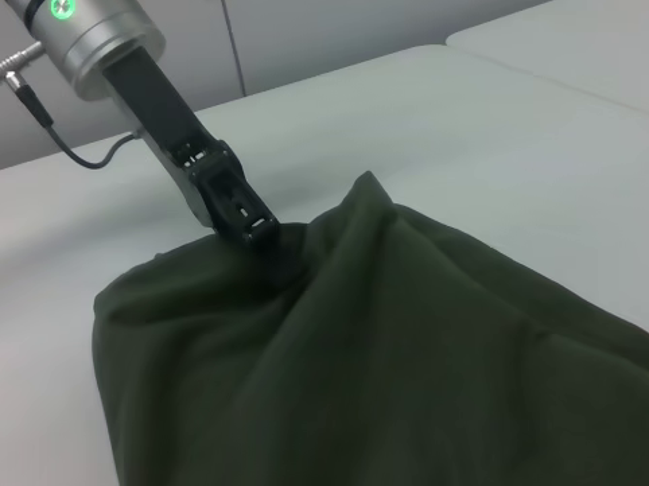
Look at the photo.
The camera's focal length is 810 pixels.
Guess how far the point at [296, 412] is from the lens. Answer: Its depth is about 37.5 cm.
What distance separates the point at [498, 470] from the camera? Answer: Around 32.5 cm.
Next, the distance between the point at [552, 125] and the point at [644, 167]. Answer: About 10.7 cm, straight-line.
